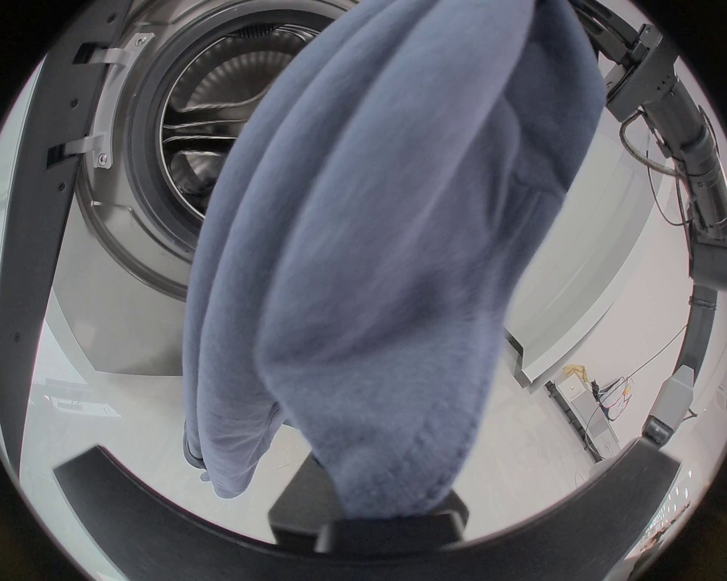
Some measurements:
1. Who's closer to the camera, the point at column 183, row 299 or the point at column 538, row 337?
The point at column 183, row 299 is closest.
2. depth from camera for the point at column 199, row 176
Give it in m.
Roughly 0.321 m.
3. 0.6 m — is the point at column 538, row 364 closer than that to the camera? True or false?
False.
